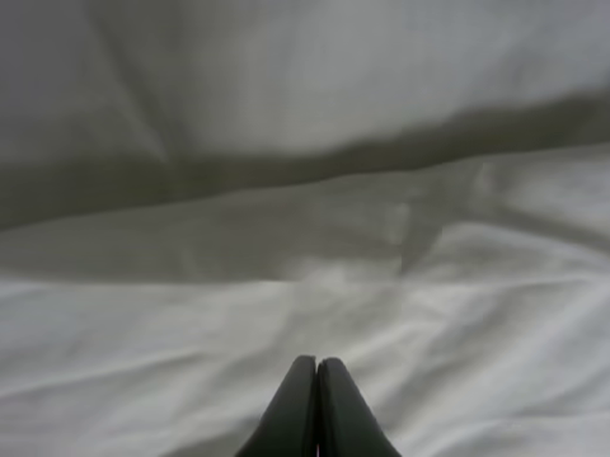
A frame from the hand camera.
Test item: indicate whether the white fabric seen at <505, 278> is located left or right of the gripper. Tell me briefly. right
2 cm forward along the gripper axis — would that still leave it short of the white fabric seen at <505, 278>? yes
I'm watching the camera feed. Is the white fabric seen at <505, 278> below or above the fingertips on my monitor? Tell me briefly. The white fabric seen at <505, 278> appears above the fingertips in the picture.
